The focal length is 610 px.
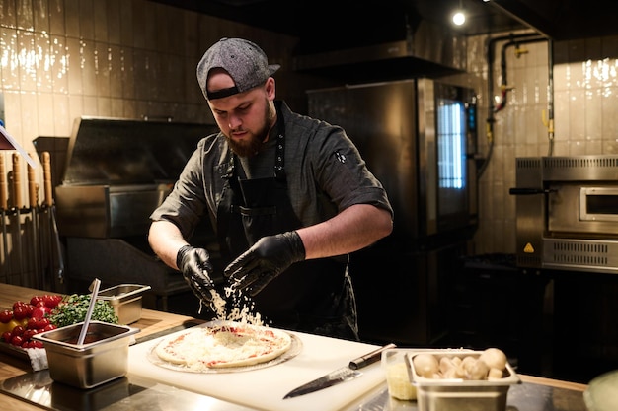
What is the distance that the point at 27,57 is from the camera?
146 inches

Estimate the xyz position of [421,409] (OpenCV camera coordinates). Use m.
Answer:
(0.21, 0.38, 1.14)

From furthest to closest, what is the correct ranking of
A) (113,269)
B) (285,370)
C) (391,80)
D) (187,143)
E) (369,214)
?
(391,80), (187,143), (113,269), (369,214), (285,370)

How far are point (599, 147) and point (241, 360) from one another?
4.01 meters

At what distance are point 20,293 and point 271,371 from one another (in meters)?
1.67

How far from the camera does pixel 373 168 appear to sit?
4.72m

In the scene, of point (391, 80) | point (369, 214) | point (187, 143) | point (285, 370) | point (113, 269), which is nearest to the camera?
point (285, 370)

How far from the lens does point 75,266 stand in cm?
388

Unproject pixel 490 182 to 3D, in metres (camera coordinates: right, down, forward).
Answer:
(1.57, -0.20, 5.29)

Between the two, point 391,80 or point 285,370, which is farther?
point 391,80

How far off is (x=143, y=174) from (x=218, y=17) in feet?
5.08

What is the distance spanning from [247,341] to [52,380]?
0.52m

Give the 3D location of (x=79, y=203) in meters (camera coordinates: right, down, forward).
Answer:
(-1.40, -0.01, 3.71)

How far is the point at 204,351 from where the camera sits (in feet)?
5.54

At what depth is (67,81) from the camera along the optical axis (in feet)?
12.9

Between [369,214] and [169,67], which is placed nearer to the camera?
[369,214]

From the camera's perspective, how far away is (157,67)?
4555 mm

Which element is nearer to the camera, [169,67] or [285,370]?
[285,370]

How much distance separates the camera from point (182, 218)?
229cm

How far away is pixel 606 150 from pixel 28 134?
4106 millimetres

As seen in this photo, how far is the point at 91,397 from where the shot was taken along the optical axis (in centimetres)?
143

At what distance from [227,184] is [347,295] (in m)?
0.60

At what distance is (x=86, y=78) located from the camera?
4.05m
